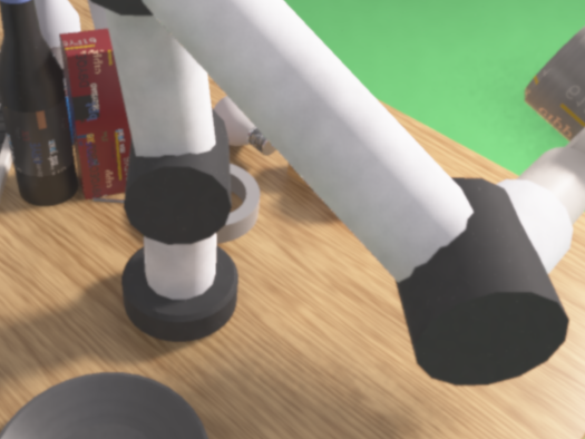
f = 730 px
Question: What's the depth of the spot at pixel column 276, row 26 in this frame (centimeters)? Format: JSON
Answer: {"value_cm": 39.0}

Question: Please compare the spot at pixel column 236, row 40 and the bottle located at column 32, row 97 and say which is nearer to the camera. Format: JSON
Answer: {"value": "spot at pixel column 236, row 40"}

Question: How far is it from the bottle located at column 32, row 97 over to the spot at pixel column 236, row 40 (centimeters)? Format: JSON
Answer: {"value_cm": 32.6}

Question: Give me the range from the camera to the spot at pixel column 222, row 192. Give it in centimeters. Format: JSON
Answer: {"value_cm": 52.0}

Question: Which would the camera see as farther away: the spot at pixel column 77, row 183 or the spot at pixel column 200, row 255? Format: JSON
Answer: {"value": "spot at pixel column 77, row 183"}

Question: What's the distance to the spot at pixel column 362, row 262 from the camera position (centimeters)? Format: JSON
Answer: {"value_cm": 71.6}

